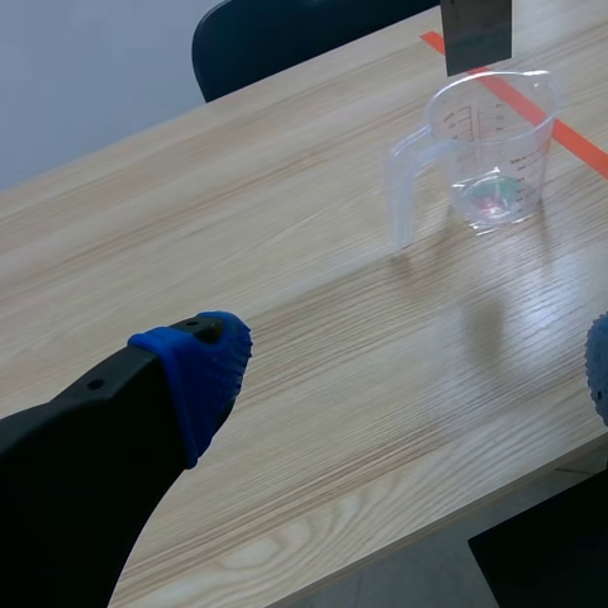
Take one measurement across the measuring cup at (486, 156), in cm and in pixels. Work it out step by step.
True size ≈ 11.1 cm
Endpoints: (389, 160), (546, 154)
Apparent size = √((546 − 389)² + (160 − 154)²) = 157 px
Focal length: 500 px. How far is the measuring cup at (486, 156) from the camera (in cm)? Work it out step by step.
Depth = focal length × true size / apparent size = 500 × 11.1 / 157 = 35.4 cm
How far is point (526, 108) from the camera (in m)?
0.37
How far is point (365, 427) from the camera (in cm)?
31.3
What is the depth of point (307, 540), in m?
0.28
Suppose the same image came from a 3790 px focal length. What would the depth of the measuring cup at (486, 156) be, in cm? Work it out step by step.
Depth = focal length × true size / apparent size = 3790 × 11.1 / 157 = 268.0 cm
